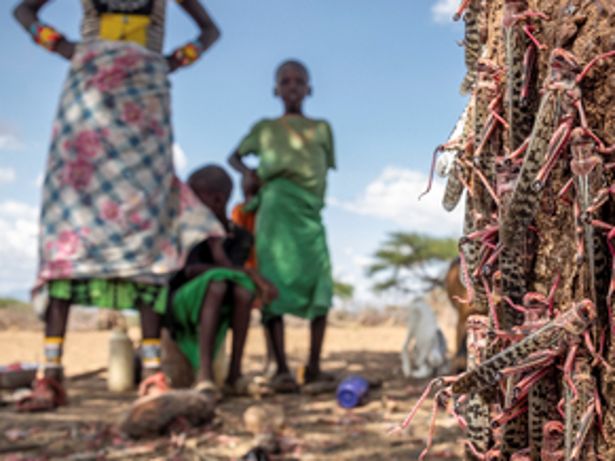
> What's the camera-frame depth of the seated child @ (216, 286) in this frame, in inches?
102.5 inches
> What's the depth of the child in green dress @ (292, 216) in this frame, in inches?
114.1 inches
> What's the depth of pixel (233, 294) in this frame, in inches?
104.9 inches
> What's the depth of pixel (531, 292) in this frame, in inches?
35.5 inches
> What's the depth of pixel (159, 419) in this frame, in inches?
79.7 inches
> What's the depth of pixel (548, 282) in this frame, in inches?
35.2 inches
